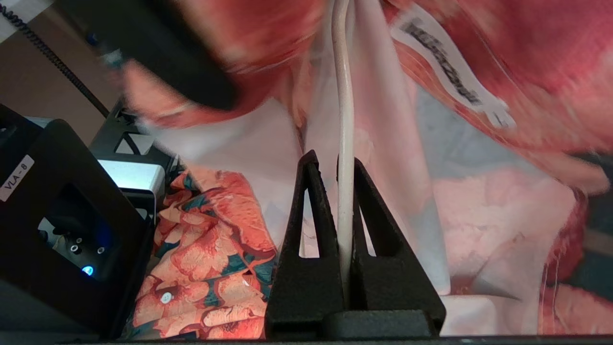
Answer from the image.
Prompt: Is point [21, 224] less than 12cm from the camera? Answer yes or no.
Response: no

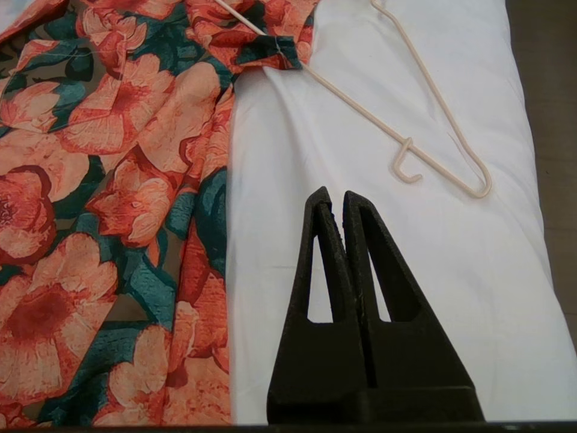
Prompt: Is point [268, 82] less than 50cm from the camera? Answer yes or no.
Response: yes

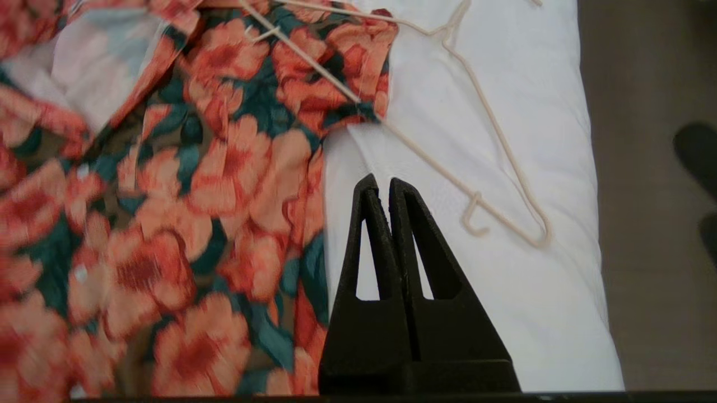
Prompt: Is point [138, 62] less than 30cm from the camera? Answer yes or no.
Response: no

